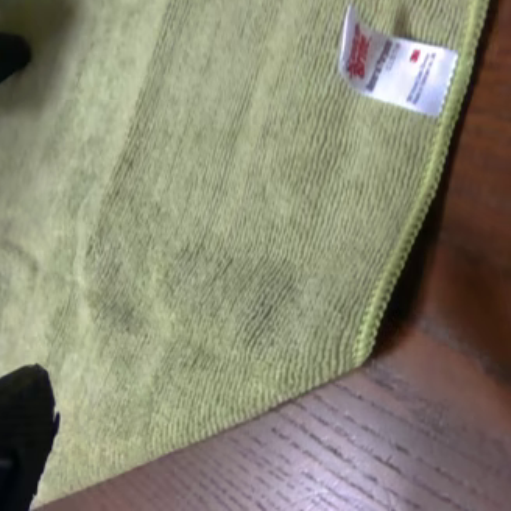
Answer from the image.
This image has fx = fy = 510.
Input: In this image, should the gripper shift left or right to widen the gap between itself and the white tag?
Output: Left.
Input: Hey, if I nudge the gripper 6.4 cm forward, are the fingertips going to end up past the white tag? (Y/N)
Output: N.
Input: Is the cloth located at (197, 190) located right or left of the gripper in the camera view?
Output: Left.
Input: In the frame, which way do you look from the cloth located at (197, 190) to find the white tag: down or up?
Output: Up.
